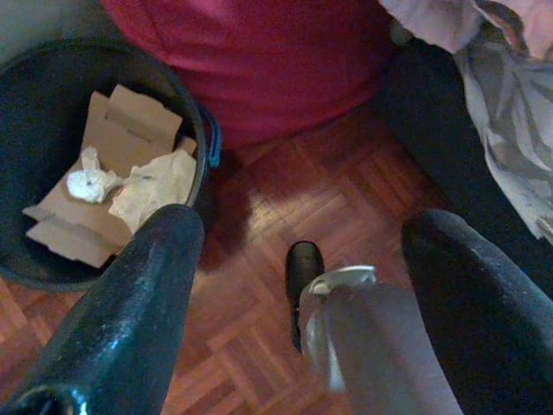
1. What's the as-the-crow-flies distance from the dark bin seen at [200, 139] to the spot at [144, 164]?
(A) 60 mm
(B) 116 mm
B
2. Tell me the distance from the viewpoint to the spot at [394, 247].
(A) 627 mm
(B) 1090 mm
A
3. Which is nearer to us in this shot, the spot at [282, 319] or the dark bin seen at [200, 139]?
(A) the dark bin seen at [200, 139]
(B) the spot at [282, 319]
A
